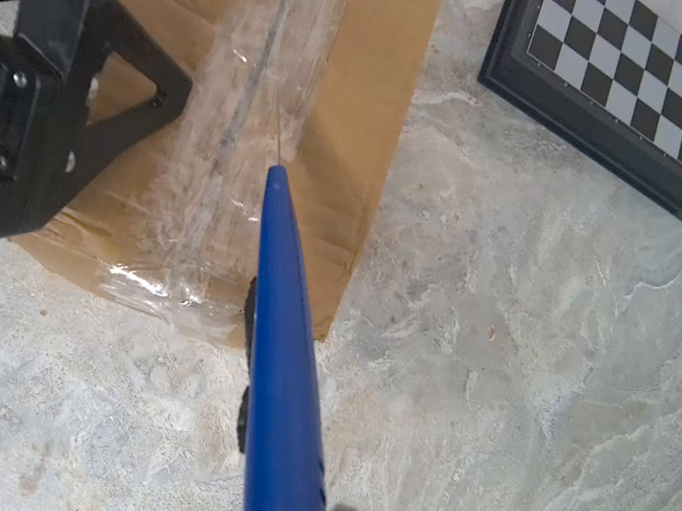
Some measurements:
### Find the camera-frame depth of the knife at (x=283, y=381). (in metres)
Maybe 0.09 m.

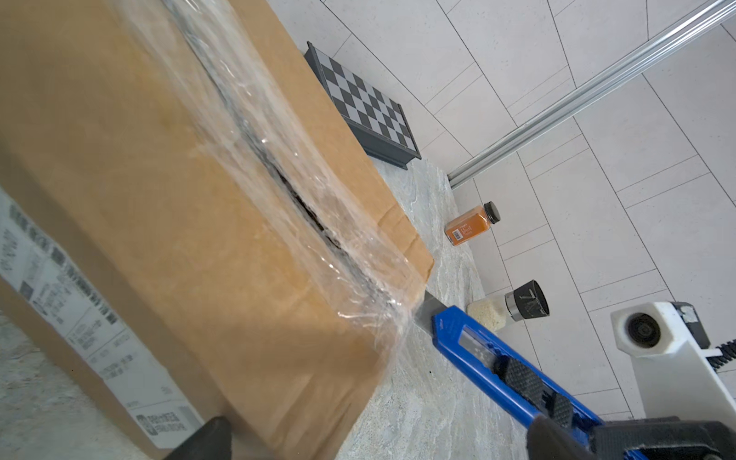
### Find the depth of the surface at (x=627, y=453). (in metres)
Maybe 0.15 m.

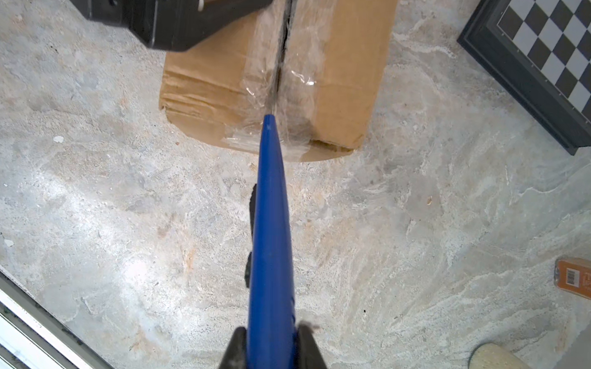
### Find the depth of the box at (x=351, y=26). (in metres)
Maybe 0.17 m.

